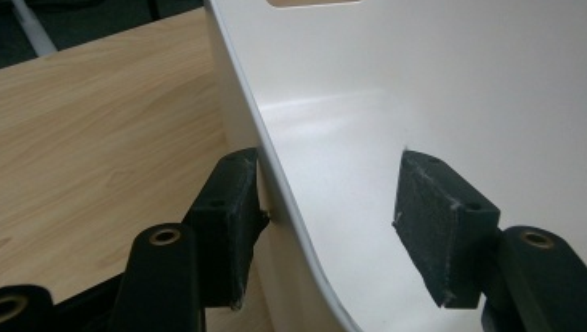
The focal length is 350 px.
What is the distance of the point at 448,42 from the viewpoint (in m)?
0.268

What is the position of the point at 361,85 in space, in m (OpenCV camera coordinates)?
(0.061, -0.072, 0.311)

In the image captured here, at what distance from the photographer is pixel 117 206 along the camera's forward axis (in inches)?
9.51

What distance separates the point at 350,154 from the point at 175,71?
0.195 m

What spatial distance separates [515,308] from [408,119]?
25.1 cm

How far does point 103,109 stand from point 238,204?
0.280 metres

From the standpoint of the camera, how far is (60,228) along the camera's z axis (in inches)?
8.98

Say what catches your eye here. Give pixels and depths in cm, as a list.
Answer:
- bin wall (477, 77): 25.4 cm

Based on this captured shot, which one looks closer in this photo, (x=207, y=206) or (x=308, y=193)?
(x=207, y=206)

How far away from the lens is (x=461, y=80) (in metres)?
0.265

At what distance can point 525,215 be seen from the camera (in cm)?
23.1

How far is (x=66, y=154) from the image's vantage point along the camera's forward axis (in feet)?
0.883

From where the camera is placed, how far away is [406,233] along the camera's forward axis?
97 mm

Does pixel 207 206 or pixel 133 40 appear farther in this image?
pixel 133 40

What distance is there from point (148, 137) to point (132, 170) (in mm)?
36

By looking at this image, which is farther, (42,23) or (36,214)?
(42,23)

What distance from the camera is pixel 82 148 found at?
0.274 m

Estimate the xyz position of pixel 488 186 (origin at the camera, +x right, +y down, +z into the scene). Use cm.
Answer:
(14.2, 1.5, 25.2)
